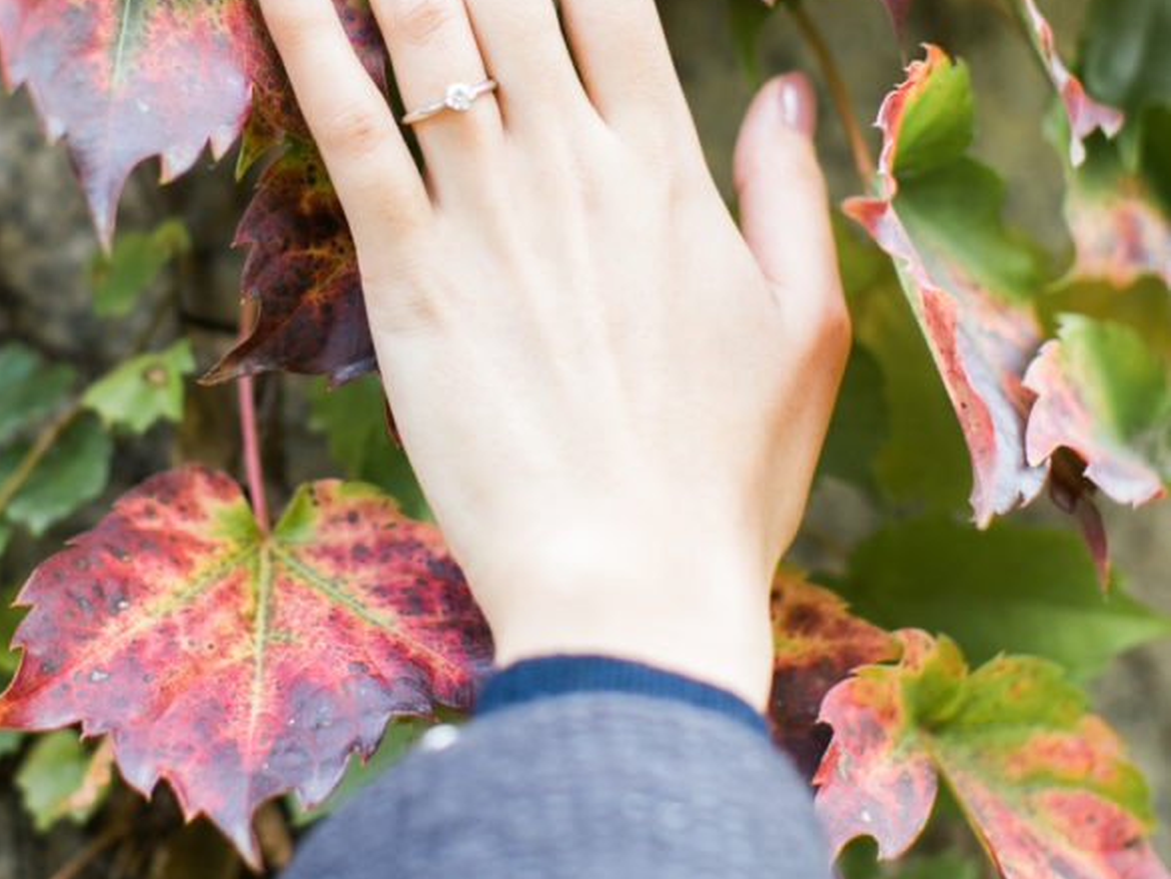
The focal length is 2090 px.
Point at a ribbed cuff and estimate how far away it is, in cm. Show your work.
Location: (607, 679)
Endpoints: (489, 677), (763, 713)
Size in the image = √((763 − 489)² + (713 − 677)²) = 276 px
True size ≈ 5.2 cm
Distance from the camera = focal length × true size / size in the image = 2090 × 5.2 / 276 = 39.4 cm
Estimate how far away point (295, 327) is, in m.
0.462
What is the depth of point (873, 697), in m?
0.467
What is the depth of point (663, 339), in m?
0.444
